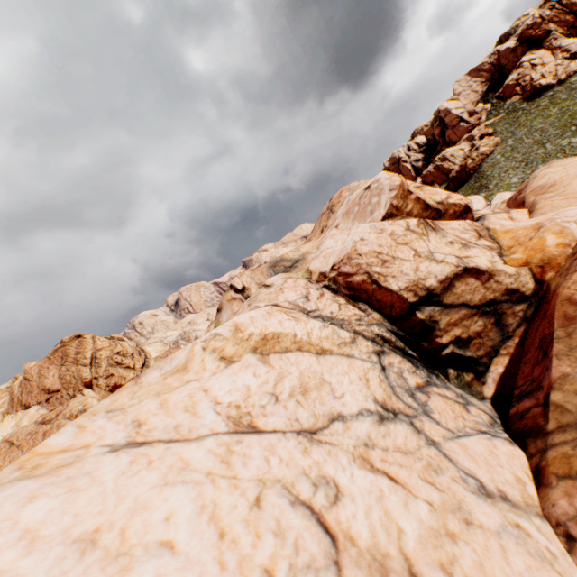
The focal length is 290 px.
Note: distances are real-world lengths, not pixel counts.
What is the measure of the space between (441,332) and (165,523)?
459 inches

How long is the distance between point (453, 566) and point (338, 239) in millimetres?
16293

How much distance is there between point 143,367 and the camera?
206 ft

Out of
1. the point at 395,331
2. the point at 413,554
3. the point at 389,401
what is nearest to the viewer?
the point at 413,554

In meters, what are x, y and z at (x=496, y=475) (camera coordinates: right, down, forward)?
(5.12, 4.61, 7.11)

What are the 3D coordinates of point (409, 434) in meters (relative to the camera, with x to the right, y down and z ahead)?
(3.50, 4.20, 8.32)

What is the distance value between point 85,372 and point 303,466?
6207 cm

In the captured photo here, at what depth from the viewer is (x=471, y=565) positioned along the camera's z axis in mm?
4934

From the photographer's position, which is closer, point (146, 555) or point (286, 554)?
point (146, 555)

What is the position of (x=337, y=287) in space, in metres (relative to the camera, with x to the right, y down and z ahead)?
(2.38, -0.07, 13.95)

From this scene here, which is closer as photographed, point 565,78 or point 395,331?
point 395,331

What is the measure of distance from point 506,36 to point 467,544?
97517mm

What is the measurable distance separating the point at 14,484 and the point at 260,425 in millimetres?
4503

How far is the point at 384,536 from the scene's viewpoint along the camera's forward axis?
5.11 metres

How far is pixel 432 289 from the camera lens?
12133mm

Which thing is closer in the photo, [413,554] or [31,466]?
[413,554]

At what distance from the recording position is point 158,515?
14.4 ft

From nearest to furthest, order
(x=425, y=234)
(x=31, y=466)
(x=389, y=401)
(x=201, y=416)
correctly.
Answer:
(x=31, y=466), (x=201, y=416), (x=389, y=401), (x=425, y=234)

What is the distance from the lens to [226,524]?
4.54 m

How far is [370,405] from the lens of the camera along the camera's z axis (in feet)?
29.1

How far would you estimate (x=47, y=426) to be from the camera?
45156 mm

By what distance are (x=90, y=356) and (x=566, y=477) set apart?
6762 centimetres

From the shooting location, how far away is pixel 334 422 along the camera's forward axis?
7.95 meters
